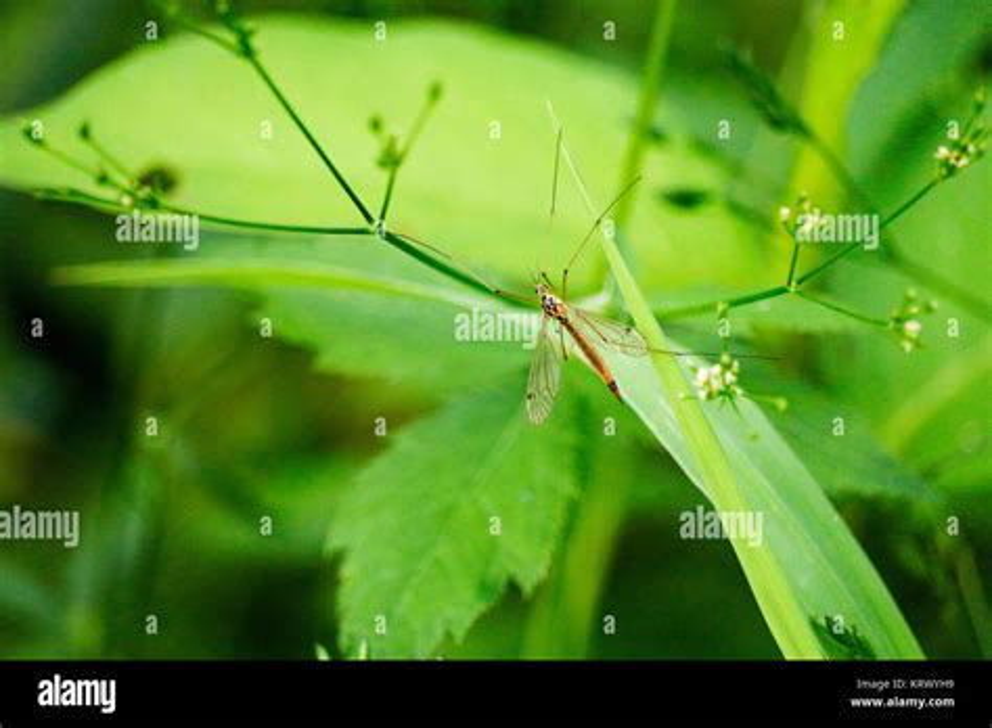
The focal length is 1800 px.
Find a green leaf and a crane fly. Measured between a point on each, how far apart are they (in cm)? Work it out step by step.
Green leaf: at (787, 515), depth ≈ 20.7 cm
Crane fly: at (572, 316), depth ≈ 23.6 cm
Gap across the image ≈ 3.3 cm
Depth gap = 23.6 − 20.7 = 2.9 cm
Total distance = √(gap across the image² + depth gap²) = √(3.3² + 2.9²) = 4.4 cm
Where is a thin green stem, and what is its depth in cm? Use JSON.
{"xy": [260, 224], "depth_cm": 21.7}
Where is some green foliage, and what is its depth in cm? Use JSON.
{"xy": [451, 521], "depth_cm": 22.8}
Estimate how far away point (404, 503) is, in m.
0.231
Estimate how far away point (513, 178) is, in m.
0.297
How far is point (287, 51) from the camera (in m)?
0.302
